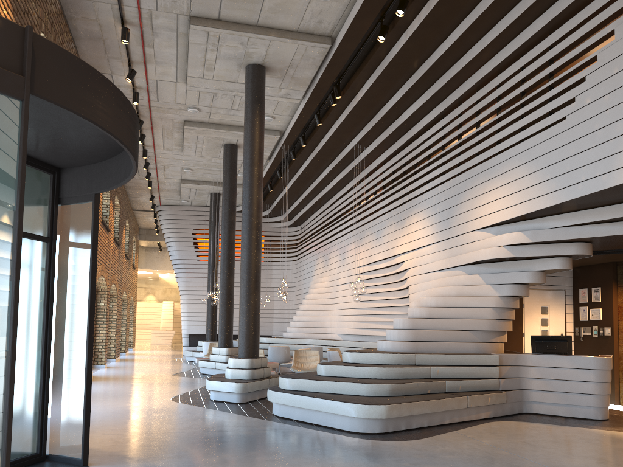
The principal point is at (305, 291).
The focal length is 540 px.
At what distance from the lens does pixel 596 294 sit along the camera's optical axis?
991 cm

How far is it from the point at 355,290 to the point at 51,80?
32.0 ft

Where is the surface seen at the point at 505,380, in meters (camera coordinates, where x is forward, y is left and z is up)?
(8.08, -3.02, -1.34)

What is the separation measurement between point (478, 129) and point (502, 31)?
1.60 metres

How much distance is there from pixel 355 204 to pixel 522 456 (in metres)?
10.3

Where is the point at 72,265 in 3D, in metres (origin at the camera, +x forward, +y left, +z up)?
(5.01, 2.17, 0.24)

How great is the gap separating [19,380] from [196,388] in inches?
246

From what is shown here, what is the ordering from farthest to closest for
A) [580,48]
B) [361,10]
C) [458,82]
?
1. [458,82]
2. [361,10]
3. [580,48]

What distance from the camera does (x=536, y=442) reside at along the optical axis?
608cm

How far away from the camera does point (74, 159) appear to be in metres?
4.78

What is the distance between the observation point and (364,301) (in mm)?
14154

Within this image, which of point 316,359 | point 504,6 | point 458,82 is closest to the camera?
point 504,6

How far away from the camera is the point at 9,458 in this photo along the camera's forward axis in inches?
103

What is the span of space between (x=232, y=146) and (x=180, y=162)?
280 centimetres

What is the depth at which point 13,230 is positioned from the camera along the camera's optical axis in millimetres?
2669

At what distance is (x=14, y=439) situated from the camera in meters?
4.60

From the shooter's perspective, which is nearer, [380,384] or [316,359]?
[380,384]

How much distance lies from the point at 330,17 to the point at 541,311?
6.55 meters

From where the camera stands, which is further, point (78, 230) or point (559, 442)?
point (559, 442)

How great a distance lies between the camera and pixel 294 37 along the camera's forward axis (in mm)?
8865

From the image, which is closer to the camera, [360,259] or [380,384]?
[380,384]

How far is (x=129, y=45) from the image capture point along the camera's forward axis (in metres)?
9.40

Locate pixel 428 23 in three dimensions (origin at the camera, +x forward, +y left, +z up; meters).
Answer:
(7.90, -1.82, 3.95)
